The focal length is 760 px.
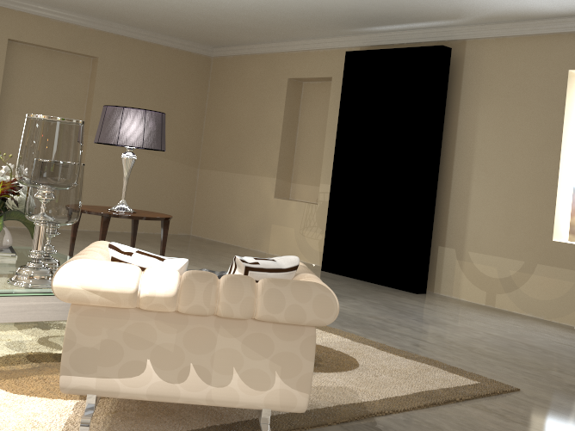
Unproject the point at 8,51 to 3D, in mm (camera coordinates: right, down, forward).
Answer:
(-2944, -1727, 7903)

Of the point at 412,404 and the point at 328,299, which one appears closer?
the point at 328,299

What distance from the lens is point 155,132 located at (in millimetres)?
4948

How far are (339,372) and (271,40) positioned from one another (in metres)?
5.56

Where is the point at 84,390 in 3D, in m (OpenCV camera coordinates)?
(-0.59, 0.51, 2.31)

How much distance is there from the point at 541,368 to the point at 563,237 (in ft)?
6.91

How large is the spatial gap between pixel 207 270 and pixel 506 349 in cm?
264

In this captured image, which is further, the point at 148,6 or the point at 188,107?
the point at 188,107

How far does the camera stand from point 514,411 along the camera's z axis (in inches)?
130

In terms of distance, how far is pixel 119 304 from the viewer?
7.47 feet

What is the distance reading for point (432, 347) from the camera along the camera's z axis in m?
4.43

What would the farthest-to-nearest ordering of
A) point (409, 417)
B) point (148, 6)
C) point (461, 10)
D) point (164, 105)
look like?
point (164, 105) > point (148, 6) > point (461, 10) > point (409, 417)

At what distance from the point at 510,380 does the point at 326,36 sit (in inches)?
191

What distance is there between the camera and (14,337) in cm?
347

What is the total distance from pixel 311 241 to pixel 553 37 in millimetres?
3206

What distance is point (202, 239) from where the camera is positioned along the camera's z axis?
360 inches

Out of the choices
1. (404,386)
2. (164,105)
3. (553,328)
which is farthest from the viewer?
(164,105)

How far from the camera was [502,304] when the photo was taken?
20.5ft

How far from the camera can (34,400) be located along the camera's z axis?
2.67 metres

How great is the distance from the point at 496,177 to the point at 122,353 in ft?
15.2

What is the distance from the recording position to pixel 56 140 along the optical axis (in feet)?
9.91

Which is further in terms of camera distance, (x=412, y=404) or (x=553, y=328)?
(x=553, y=328)

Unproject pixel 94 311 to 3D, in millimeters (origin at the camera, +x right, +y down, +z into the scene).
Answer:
(-570, 281, 2299)
